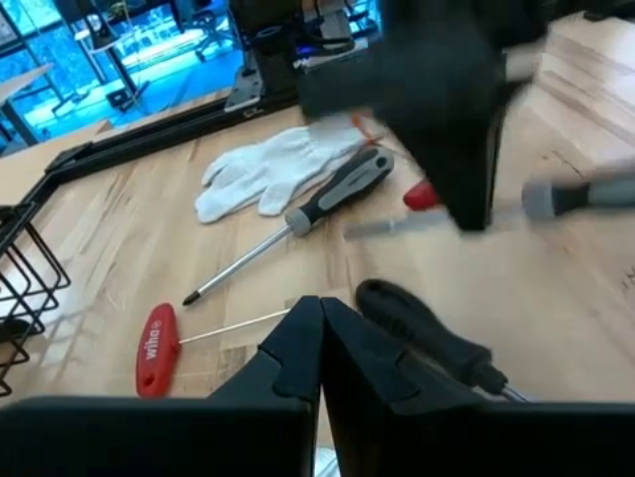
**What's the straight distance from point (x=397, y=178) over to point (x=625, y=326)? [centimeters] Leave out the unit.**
19.1

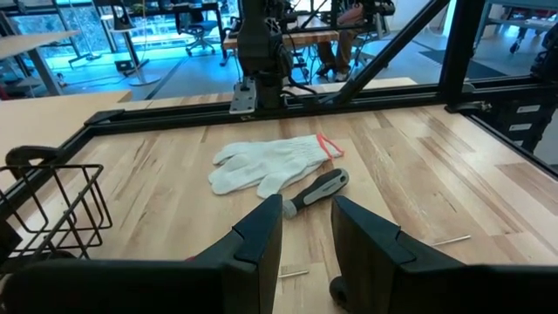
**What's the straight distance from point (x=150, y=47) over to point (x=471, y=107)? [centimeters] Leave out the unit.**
417.0

